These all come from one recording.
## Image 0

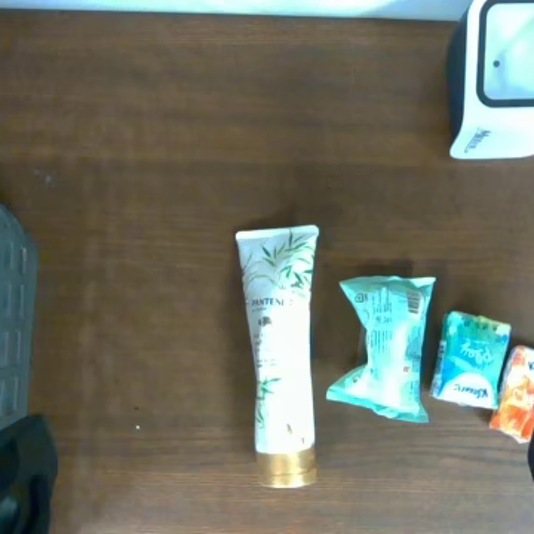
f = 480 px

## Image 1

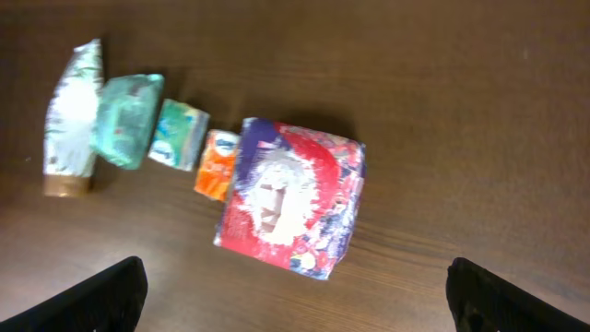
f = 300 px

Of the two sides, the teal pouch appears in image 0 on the right.
